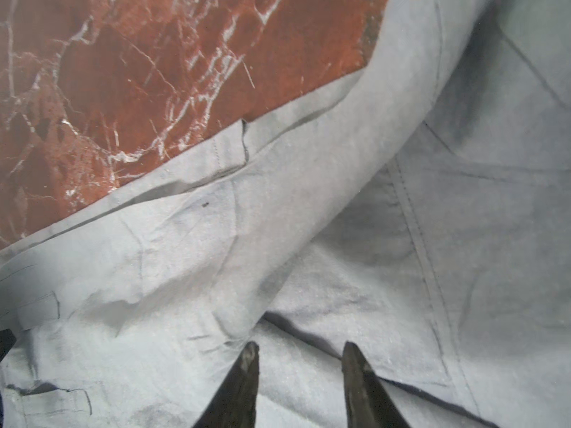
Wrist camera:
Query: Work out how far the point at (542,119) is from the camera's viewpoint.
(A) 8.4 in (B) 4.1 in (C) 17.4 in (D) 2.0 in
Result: B
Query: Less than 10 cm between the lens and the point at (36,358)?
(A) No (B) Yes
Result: A
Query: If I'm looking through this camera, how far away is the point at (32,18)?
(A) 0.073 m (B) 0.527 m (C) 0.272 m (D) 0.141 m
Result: C
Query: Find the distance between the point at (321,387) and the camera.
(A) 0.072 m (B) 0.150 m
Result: B
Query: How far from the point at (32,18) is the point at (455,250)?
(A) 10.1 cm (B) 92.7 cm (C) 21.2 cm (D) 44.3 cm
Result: D
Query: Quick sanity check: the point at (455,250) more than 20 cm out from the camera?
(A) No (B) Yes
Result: A
